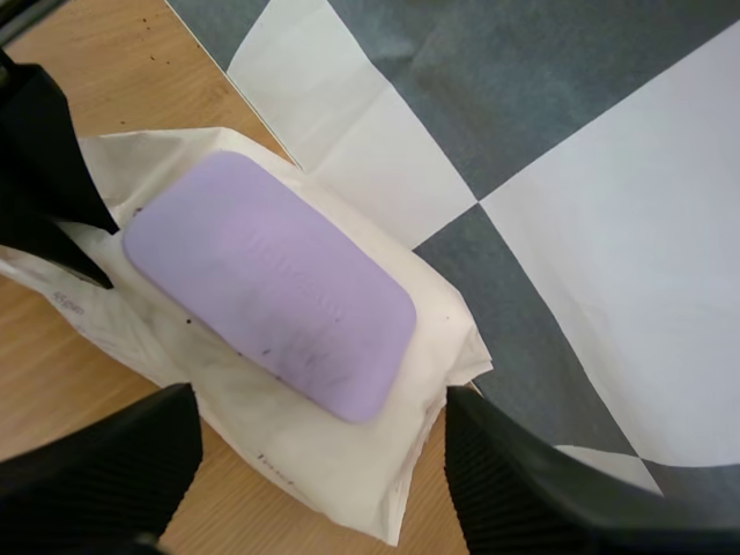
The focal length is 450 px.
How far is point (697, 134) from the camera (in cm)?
15.2
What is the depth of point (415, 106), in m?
0.231
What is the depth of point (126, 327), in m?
0.178
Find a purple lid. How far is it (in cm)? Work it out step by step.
Location: (227, 242)
Opposite edges: (166, 191), (394, 377)
Size in pixels = sqrt((394 - 166)**2 + (377 - 191)**2) = 294 px
Actual size ~ 11.3 cm
Depth = focal length * actual size / size in pixels = 450 * 11.3 / 294 = 17.3 cm
